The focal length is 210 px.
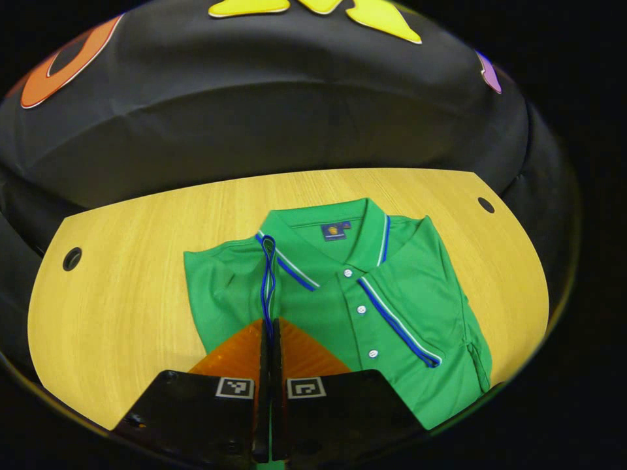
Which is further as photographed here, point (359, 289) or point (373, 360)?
point (359, 289)

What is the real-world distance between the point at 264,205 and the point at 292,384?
253 millimetres

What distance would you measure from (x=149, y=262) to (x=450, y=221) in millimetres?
436

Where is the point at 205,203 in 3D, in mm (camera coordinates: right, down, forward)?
(-157, -54, 274)

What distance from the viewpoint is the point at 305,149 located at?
31.2 centimetres

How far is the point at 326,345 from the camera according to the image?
0.164 m

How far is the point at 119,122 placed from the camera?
0.162m

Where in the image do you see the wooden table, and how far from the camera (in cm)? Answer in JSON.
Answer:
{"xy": [119, 313], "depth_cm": 14.4}

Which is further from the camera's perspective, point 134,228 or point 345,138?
point 345,138

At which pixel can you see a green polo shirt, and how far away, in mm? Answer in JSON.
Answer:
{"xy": [381, 287], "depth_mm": 199}

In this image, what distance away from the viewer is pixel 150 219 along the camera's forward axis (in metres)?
0.243

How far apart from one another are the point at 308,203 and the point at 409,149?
0.828 ft

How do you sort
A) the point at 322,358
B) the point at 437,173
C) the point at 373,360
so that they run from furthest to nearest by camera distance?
the point at 437,173
the point at 373,360
the point at 322,358

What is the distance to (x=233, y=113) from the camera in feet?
0.756

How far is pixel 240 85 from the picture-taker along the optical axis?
0.198 metres

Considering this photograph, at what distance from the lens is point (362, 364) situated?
0.151m

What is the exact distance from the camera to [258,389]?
0.199ft

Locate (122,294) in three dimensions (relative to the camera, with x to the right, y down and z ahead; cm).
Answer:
(-22.2, 8.1, 16.0)

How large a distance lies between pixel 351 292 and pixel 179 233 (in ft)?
0.743
